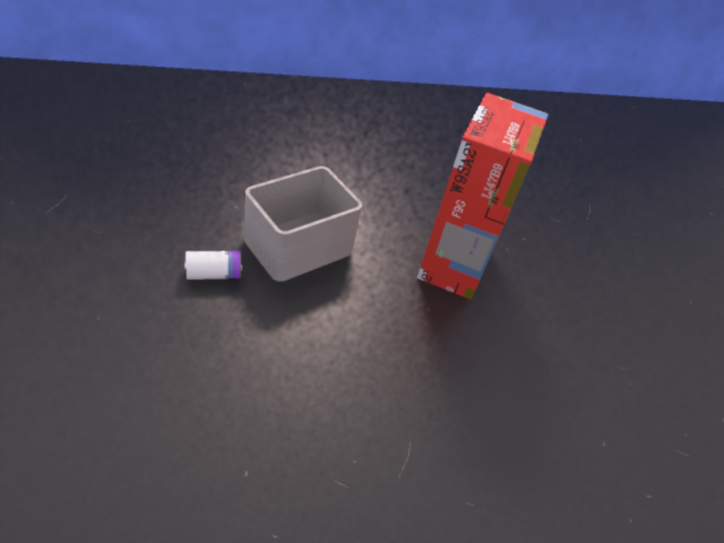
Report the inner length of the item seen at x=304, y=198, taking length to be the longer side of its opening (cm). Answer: approx. 9 cm
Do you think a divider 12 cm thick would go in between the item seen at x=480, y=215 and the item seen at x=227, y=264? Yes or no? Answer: yes
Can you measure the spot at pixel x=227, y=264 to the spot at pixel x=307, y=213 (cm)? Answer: approx. 13 cm
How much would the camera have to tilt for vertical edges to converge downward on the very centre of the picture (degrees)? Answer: approx. 45°
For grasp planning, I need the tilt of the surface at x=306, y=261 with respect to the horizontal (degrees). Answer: approx. 90°
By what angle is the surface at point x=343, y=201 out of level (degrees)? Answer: approx. 90°
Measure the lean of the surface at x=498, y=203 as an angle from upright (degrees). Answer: approx. 0°
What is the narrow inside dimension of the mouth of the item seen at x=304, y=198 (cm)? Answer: approx. 7 cm
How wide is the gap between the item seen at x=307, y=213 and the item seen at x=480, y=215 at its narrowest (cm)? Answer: approx. 7 cm
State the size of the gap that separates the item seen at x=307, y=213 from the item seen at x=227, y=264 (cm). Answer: approx. 2 cm
